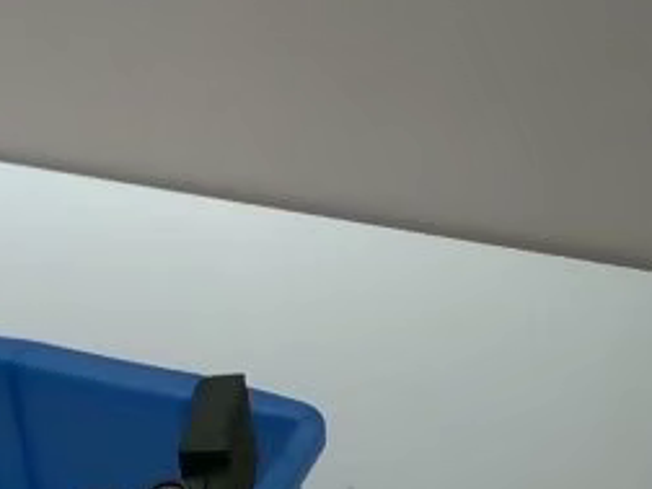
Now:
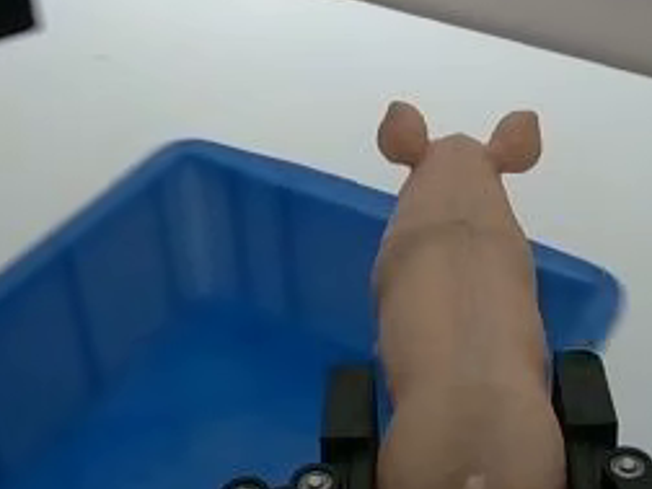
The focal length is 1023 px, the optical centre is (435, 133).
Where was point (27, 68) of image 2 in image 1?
out of view
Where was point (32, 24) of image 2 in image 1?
out of view
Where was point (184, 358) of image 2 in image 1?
out of view
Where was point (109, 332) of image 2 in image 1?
out of view
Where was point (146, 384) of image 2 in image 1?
out of view
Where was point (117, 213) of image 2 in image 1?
out of view
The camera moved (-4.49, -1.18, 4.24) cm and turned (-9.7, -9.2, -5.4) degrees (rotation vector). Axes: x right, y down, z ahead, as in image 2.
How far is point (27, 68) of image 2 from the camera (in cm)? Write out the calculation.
Match in image 1: out of view, so can't triangulate
Estimated depth ≈ 54.7 cm
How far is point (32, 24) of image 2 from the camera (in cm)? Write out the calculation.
Match in image 1: out of view, so can't triangulate
Estimated depth ≈ 21.9 cm
